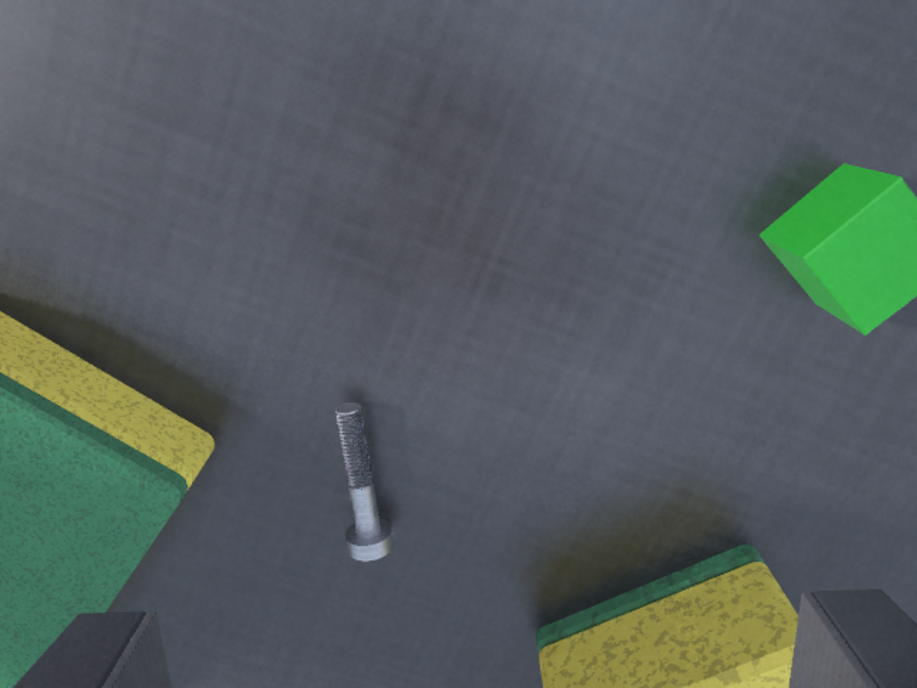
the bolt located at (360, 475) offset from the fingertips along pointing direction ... 3.0 inches
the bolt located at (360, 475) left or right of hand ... Left
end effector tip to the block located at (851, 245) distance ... 4.0 inches
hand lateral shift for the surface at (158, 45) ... Left by 2.4 inches
